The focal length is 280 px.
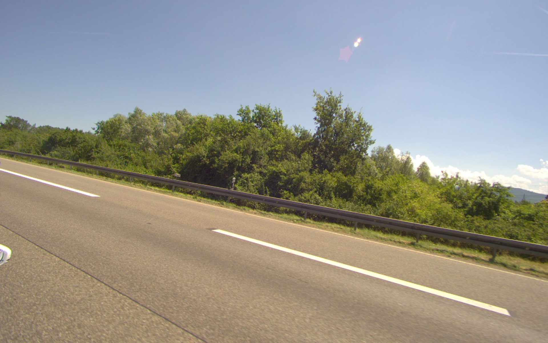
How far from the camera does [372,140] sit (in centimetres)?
1704

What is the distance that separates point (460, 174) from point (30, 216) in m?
16.2

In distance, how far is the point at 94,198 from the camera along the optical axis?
1009 centimetres

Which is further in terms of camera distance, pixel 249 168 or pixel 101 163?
pixel 101 163

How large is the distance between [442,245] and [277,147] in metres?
11.9

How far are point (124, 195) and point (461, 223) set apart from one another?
13665 millimetres

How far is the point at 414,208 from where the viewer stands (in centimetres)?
1208

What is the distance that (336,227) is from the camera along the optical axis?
421 inches

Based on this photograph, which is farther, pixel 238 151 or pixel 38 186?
pixel 238 151

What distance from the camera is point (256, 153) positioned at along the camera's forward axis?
17.4m

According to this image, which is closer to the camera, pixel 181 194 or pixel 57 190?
pixel 57 190

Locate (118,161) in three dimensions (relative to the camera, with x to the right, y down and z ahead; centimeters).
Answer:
(-1386, -151, 2489)

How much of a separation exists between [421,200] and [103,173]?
855 inches

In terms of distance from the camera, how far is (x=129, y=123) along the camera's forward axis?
60523mm

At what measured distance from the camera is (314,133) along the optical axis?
1945cm

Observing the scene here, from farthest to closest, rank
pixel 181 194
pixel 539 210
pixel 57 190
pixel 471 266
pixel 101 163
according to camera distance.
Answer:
pixel 101 163, pixel 181 194, pixel 539 210, pixel 57 190, pixel 471 266

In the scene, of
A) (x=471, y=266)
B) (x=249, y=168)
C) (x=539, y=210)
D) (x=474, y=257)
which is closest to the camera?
(x=471, y=266)

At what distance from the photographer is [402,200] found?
12.2 meters

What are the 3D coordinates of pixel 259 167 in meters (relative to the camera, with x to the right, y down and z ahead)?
(-0.96, -0.72, 17.66)

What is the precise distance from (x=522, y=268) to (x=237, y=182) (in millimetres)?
12429

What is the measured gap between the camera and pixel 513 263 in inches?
312

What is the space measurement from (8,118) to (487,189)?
356 ft

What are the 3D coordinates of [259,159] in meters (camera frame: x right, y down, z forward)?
(-1.03, -1.19, 17.78)
